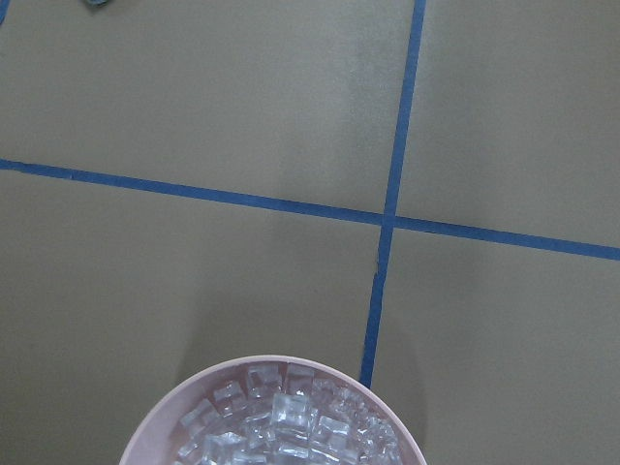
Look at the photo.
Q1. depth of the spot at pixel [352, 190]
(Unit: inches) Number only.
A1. 15

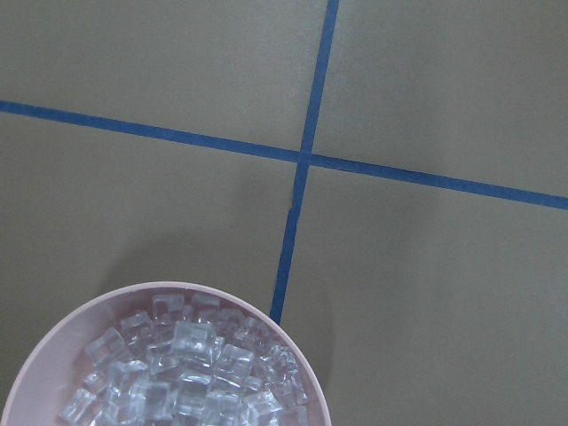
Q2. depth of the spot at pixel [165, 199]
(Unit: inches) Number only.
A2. 14

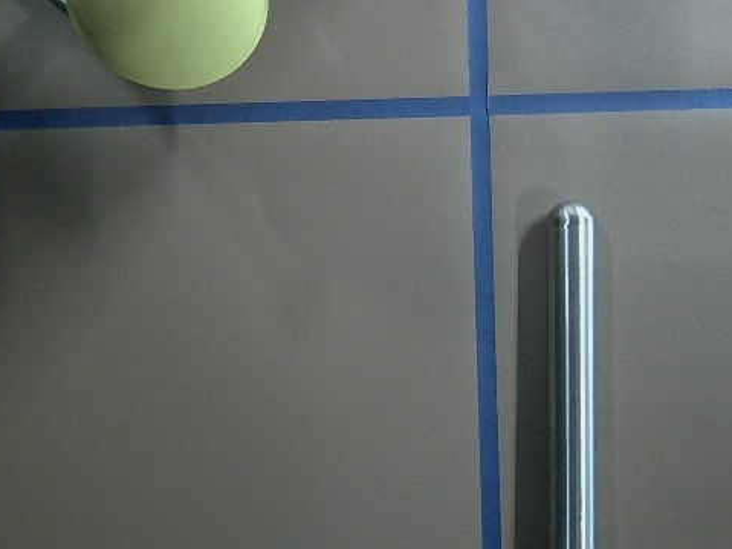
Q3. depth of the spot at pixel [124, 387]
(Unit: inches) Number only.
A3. 14

